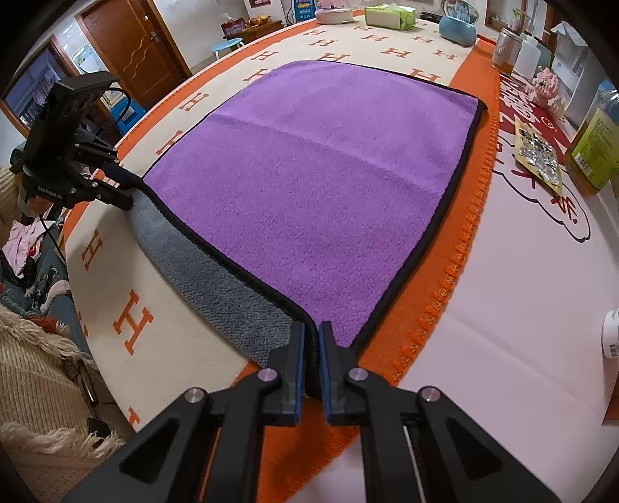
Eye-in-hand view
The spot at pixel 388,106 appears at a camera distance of 8 inches.
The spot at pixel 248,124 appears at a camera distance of 8 inches.
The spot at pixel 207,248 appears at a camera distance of 6 inches.
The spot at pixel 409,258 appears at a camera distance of 5 inches.
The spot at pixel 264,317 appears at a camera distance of 5 inches.
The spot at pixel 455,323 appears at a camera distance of 5 inches.
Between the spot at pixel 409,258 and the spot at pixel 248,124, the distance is 8 inches.
